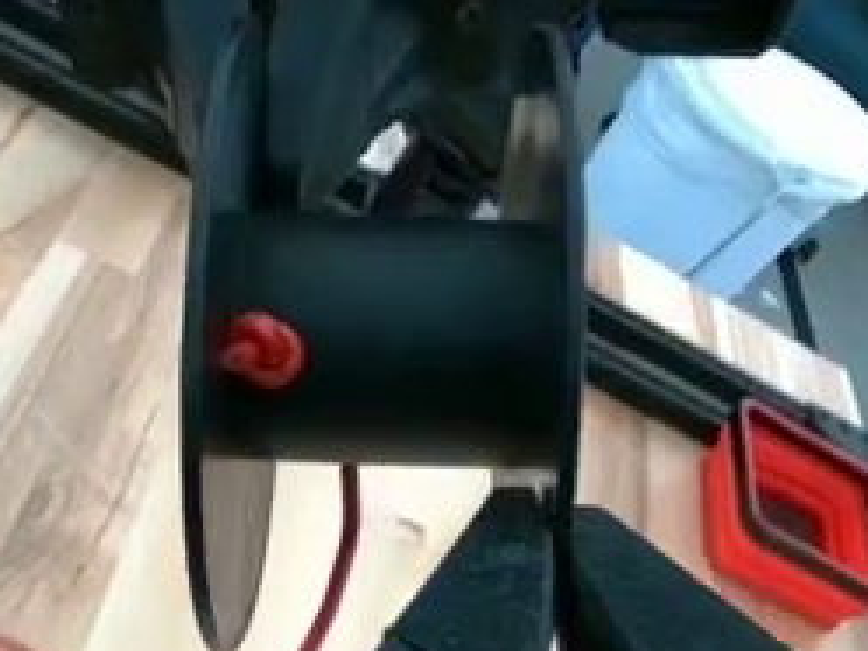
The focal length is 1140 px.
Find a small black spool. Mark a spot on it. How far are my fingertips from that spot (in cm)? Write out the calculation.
Where the fingertips would meet: pixel (557, 545), depth ≈ 10.9 cm
Small black spool: pixel (428, 306), depth ≈ 11.8 cm
Forward = object depth - fingertip depth = 11.8 - 10.9 = 0.9 cm
Right of the fingertips ≈ -1.2 cm
Down from the fingertips ≈ -2.3 cm
Total distance = √(forward² + right² + down²) = √(0.9² + (-1.2)² + (-2.3)²) = 2.7 cm
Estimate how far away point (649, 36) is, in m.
0.208
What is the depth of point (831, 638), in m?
0.677
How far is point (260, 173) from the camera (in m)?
0.129
